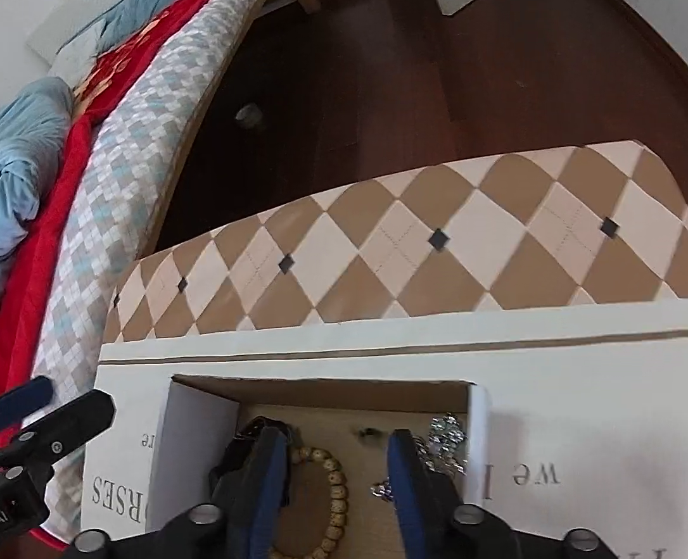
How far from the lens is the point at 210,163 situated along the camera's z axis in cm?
128.6

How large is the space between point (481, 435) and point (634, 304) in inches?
5.58

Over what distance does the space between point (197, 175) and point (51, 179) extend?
0.719 m

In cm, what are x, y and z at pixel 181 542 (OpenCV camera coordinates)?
(-3.1, 4.9, 5.7)

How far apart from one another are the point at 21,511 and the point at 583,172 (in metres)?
0.353

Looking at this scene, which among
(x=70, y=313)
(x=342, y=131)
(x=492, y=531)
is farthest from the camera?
(x=342, y=131)

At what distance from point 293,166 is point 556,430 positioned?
1.021 metres

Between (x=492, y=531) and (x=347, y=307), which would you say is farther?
(x=347, y=307)

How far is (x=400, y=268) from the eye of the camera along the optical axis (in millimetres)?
263

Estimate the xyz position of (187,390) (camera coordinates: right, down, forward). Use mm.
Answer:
(-98, 67, 223)

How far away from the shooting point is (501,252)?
0.782 feet

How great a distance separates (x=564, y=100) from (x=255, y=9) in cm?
93.0

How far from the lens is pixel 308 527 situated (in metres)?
0.206

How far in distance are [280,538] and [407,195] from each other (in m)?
0.257

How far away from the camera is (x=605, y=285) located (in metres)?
0.201

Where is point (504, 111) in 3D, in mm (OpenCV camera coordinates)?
(401, -440, 869)

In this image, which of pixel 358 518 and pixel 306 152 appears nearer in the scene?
pixel 358 518

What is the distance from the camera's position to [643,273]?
19.2 centimetres

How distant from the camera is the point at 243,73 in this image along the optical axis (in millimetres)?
1547

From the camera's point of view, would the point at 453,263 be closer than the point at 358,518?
No

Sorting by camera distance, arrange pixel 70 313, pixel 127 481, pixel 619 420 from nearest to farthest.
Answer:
1. pixel 619 420
2. pixel 127 481
3. pixel 70 313

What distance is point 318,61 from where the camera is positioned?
1324 millimetres

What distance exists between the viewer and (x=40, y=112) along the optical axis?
0.695 m
